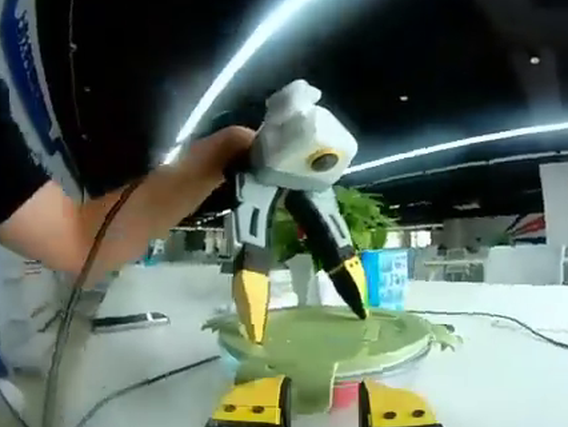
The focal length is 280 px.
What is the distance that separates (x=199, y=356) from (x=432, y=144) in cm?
432.5

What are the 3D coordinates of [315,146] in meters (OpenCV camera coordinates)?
(0.022, -0.050, 0.205)

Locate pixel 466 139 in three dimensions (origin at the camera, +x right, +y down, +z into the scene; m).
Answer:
(2.596, -1.180, 3.426)

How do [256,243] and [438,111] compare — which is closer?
[256,243]

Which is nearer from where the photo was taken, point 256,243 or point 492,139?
point 256,243

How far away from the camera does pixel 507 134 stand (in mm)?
3008

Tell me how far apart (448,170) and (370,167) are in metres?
1.496

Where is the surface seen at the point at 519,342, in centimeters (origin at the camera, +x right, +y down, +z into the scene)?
(31.5, 17.0, 25.4)

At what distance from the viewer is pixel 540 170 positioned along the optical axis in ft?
10.996

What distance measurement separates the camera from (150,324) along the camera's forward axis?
0.456 m

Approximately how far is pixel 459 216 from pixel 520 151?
204.3 cm

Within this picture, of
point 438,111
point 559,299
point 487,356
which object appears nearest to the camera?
point 487,356

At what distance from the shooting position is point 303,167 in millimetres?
224

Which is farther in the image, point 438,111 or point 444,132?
point 444,132

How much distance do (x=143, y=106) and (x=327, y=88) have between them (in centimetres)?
228.3

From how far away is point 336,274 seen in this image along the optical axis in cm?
25.0

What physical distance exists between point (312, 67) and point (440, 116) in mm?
1787

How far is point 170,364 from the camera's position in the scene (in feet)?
0.946

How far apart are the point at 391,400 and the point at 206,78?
3.213 metres

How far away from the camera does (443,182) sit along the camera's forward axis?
4.913 meters

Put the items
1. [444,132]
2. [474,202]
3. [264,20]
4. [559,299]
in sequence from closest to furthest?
1. [559,299]
2. [264,20]
3. [444,132]
4. [474,202]

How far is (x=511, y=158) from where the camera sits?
11.877 feet

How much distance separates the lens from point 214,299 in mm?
772
